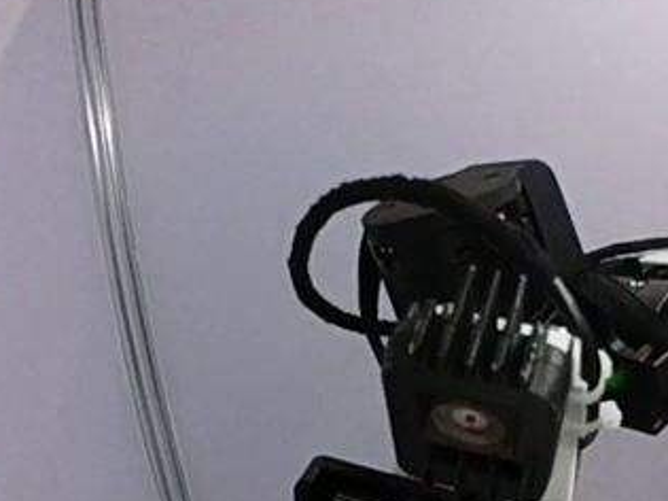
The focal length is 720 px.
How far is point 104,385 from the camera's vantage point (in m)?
0.87

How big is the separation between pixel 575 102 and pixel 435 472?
0.61 meters

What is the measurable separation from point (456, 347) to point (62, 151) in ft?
2.69

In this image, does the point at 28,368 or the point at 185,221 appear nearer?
the point at 28,368

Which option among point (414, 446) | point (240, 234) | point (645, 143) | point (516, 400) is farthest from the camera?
point (240, 234)

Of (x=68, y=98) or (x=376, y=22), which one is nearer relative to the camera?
(x=376, y=22)

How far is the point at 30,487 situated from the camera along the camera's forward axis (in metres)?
0.73

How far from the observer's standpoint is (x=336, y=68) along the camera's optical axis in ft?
2.58

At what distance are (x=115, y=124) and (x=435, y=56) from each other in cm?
42.3

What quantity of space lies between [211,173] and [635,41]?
502 mm

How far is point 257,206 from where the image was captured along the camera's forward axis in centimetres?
84.7

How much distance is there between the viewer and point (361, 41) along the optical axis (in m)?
0.77

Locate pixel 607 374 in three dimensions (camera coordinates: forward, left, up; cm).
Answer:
(25.3, -10.2, -4.5)

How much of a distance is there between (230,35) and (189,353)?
1.309ft

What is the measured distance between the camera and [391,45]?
760 mm

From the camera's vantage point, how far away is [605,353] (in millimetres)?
257

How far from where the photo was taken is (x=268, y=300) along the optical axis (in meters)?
0.86

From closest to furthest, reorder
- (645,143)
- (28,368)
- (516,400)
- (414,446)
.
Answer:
(516,400)
(414,446)
(645,143)
(28,368)

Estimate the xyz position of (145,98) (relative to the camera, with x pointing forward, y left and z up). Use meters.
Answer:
(0.886, 0.239, 0.193)

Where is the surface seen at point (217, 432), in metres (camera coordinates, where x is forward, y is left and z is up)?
(0.919, 0.155, -0.234)

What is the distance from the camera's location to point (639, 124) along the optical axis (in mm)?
675

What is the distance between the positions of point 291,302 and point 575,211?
0.34m

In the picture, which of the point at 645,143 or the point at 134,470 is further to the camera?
the point at 134,470
